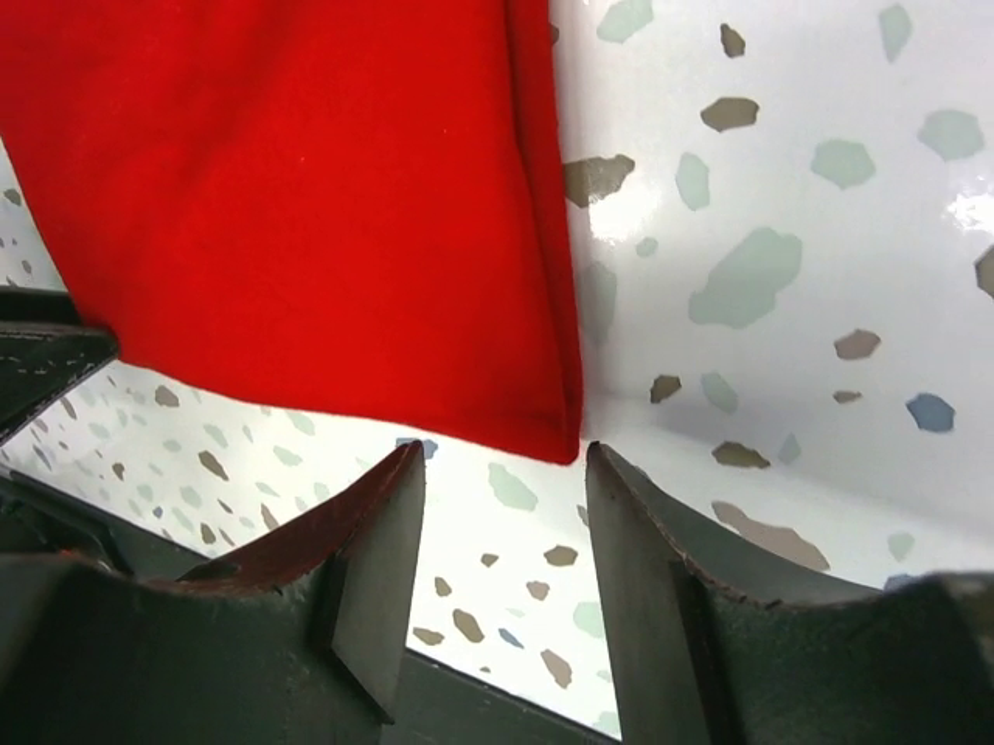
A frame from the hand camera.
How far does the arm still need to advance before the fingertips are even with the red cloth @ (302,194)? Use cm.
Approx. 6.5 cm.

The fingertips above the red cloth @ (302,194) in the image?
No.

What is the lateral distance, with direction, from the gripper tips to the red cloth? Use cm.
Left 5.6 cm.

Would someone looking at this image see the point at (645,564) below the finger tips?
Yes.

